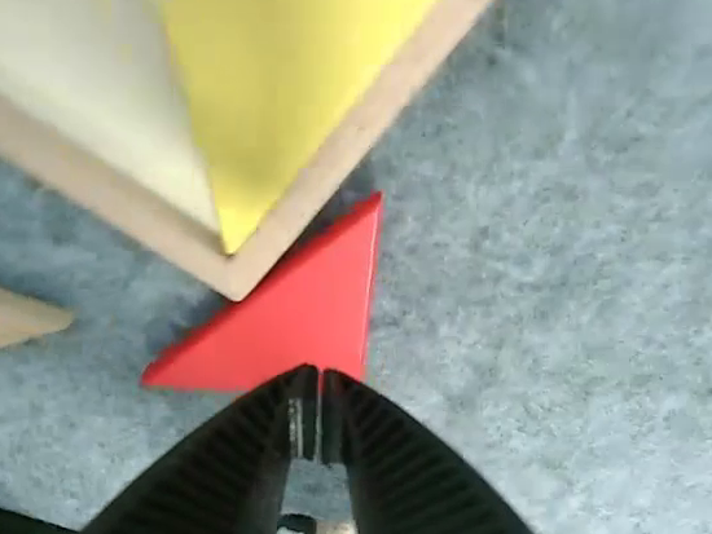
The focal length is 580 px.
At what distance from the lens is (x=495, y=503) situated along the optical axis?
0.288ft

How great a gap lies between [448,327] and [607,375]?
0.053m

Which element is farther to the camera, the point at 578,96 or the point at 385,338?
the point at 385,338

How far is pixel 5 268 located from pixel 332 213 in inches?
3.75

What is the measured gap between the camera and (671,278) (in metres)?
0.165

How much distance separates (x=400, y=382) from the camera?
0.187m

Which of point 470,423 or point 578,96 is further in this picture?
point 470,423

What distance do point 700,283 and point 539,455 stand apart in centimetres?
7.7

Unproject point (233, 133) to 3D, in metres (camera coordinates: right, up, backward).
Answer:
(-0.029, 0.031, -0.138)

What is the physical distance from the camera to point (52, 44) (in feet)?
0.437

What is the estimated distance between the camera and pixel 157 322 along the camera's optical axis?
0.177 m

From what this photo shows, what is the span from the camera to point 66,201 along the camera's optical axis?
156mm

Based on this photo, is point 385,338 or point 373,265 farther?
point 385,338

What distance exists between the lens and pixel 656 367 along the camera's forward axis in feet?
0.592

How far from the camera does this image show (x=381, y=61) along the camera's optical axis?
0.127 metres

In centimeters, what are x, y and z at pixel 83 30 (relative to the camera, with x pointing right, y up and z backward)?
(-6.1, 5.3, -13.2)

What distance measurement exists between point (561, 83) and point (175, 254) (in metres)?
0.105

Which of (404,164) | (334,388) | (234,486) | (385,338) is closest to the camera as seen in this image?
(234,486)

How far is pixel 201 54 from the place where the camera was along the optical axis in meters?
0.129

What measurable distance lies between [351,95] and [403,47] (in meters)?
0.015

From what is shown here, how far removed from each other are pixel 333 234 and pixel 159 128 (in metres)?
0.050

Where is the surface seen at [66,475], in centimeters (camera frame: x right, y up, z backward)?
(-10.5, -7.6, -21.2)

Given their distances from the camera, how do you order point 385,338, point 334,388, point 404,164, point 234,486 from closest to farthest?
point 234,486, point 334,388, point 404,164, point 385,338
